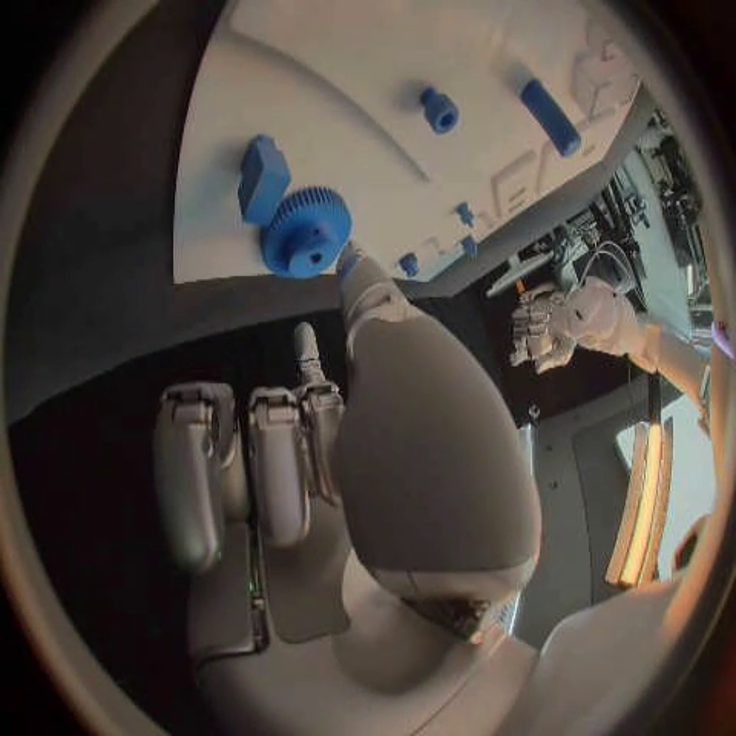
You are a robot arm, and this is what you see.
What's the distance to the blue block near column 261, row 174 from the camera position, in cm? Tell me briefly.
5.2cm.
Please determine whether the point at column 503, row 178 is closer to the camera than the gear near column 305, row 229. Write 1 for yes and 0 for no.
0
Please estimate how far the blue block near column 261, row 174 lies from the gear near column 305, row 229. Use cm. Tell me briefly.
That's roughly 5.2cm.
